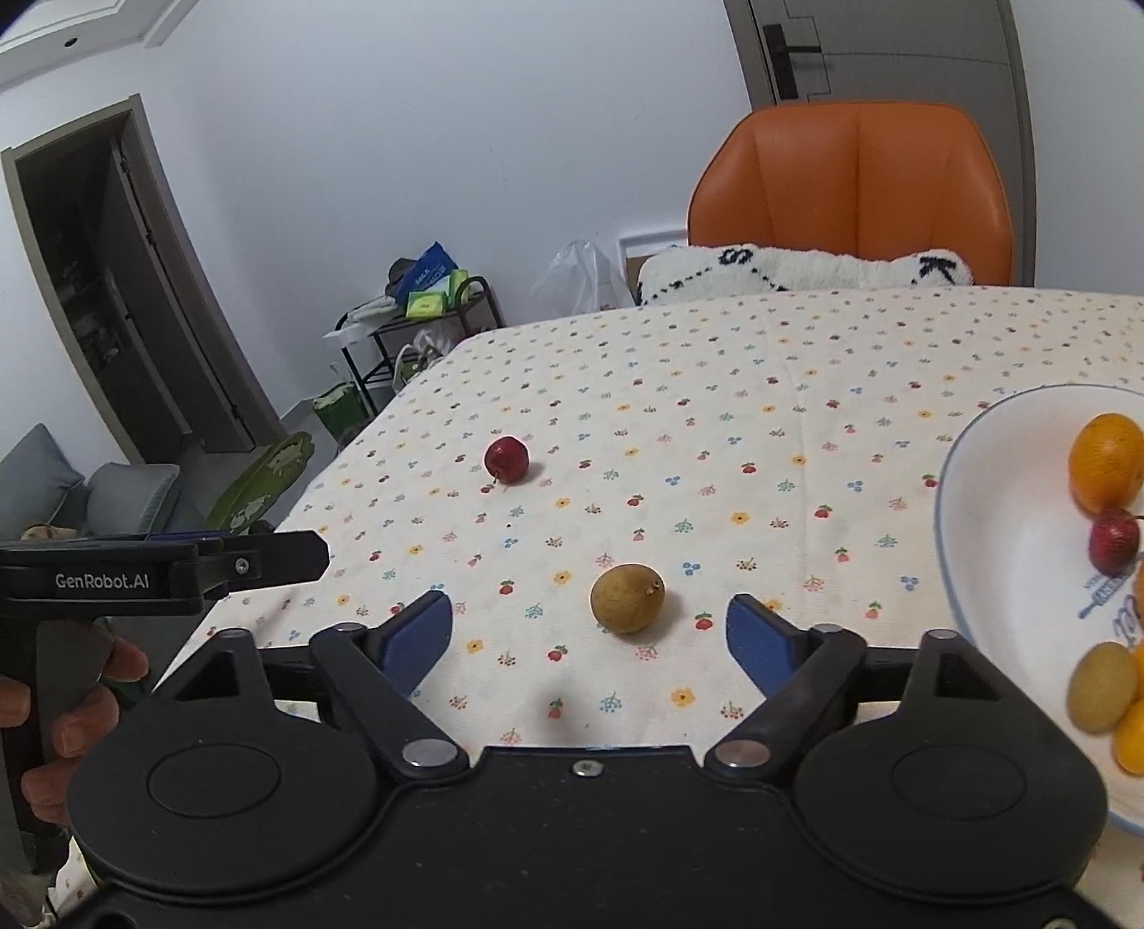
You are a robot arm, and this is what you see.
Measured side to side, is the round brown fruit near x=629, y=594 larger than 1 centimeter? Yes
Is the small red fruit near x=506, y=459 more than 5 centimeters wide, edge to edge? No
